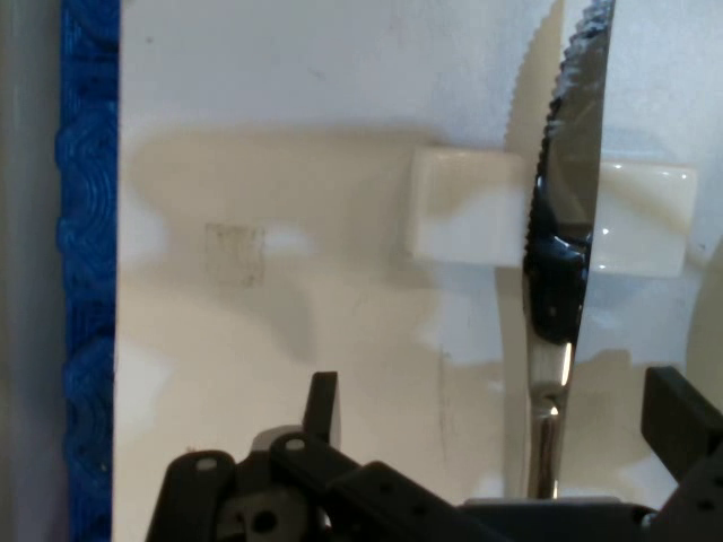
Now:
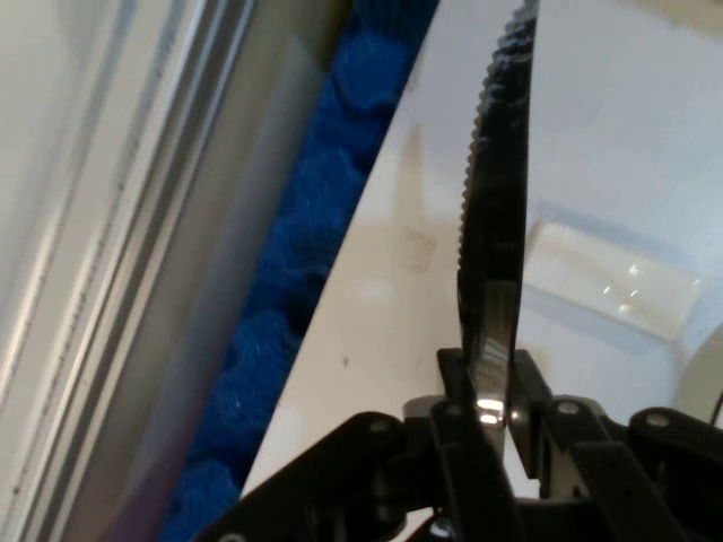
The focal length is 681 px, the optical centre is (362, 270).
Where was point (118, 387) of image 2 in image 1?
out of view
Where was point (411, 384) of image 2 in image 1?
hidden
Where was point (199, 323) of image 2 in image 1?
[6, 394]
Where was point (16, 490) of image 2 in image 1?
out of view
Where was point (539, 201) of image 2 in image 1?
[403, 119]
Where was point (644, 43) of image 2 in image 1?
out of view
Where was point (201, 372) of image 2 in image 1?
[42, 443]
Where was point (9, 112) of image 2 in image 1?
out of view
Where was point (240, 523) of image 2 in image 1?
on the gripper
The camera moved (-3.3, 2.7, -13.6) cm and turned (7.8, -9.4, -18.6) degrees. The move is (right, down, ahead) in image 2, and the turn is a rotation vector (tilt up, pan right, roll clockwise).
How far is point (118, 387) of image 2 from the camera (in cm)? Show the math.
In image 1: out of view, so can't triangulate
Estimated depth ≈ 47.0 cm
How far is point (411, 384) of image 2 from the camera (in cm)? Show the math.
In image 1: hidden, so can't triangulate
Estimated depth ≈ 35.7 cm
